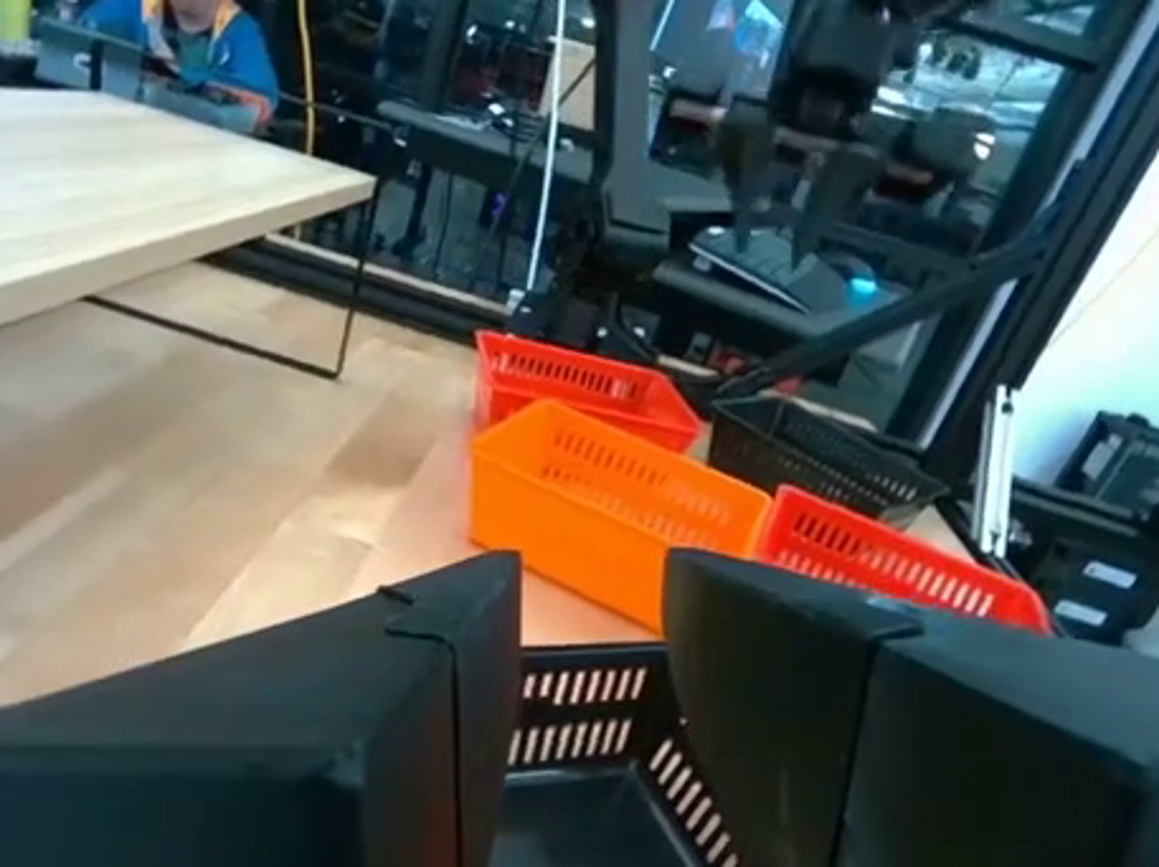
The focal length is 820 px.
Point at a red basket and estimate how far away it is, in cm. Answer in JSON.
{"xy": [825, 543], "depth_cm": 48.0}
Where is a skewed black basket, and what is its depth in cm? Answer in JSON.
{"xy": [612, 837], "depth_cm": 29.8}
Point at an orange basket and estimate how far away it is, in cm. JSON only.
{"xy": [650, 495], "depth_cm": 49.7}
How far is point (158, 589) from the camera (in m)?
0.35
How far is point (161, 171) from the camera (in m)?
0.40
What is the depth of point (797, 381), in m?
0.87
